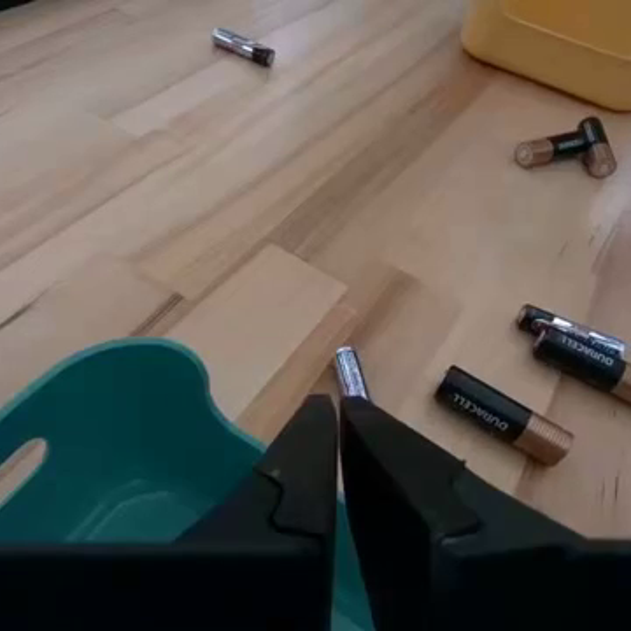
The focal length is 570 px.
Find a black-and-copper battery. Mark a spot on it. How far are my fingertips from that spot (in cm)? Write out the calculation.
Where the fingertips would meet: at (336, 419), depth ~ 11.0 cm
Black-and-copper battery: at (468, 397), depth ~ 20.7 cm
Ahead = object depth - fingertip depth = 20.7 - 11.0 = 9.7 cm
Right of the fingertips ~ 5.7 cm
Down from the fingertips ~ 0.9 cm
Straight-line distance = sqrt(ahead**2 + right**2 + down**2) = sqrt(9.7**2 + 5.7**2 + 0.9**2) = 11.3 cm
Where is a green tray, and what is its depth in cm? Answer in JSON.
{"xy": [149, 456], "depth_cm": 16.4}
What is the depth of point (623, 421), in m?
0.222
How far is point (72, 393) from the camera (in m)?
0.136
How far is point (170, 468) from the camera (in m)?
0.168
